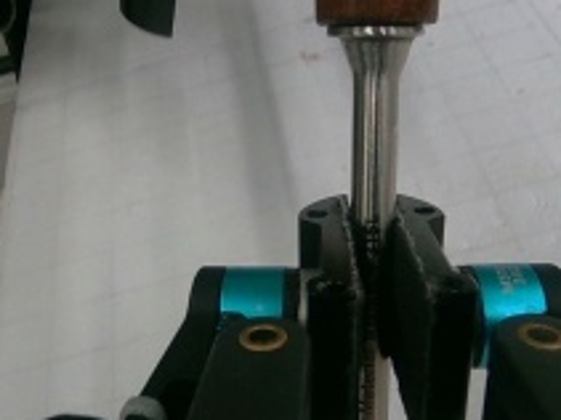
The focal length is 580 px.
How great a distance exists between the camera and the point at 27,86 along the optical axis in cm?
30.1

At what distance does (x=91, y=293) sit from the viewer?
21.8cm

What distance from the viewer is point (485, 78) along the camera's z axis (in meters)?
0.236

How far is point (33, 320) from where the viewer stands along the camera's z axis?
21.7 cm

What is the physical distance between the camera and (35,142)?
0.899 ft

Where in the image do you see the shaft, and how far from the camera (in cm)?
[376,115], 9.2 cm

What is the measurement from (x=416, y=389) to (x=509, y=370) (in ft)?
0.060

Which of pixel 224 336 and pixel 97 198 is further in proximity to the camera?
pixel 97 198

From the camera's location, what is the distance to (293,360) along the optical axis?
63mm

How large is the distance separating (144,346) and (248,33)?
16.2 centimetres

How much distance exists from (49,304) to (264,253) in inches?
3.29

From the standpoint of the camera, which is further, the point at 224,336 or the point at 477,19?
the point at 477,19

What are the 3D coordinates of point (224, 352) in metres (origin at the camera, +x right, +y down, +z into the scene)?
(-0.006, 0.016, 0.065)

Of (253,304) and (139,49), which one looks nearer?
(253,304)

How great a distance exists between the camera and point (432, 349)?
74 millimetres

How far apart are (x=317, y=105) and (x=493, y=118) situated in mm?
72

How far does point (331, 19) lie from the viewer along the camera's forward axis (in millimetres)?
92

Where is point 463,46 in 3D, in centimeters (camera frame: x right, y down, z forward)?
(8.0, -7.1, 24.9)
